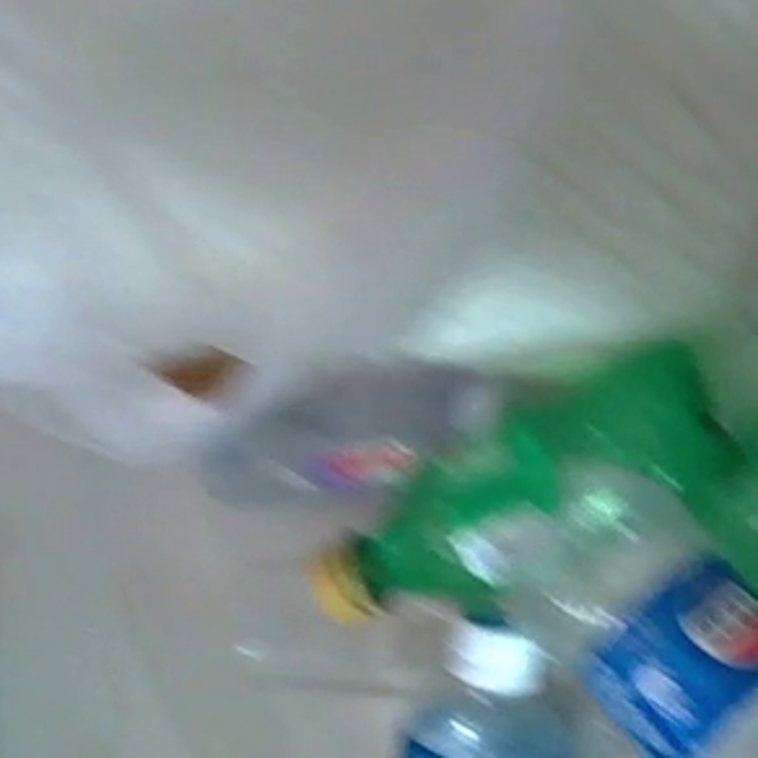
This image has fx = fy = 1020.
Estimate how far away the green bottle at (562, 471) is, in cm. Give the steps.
Real size ≈ 15.9 cm
Edge pixels: (322, 605), (705, 392)
Apparent size = √((705 − 322)² + (605 − 392)²) = 438 px
Depth = focal length × real size ÷ apparent size = 1020 × 15.9 ÷ 438 = 37.0 cm
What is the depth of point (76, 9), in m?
0.138
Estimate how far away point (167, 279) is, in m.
0.170
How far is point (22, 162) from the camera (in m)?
0.153
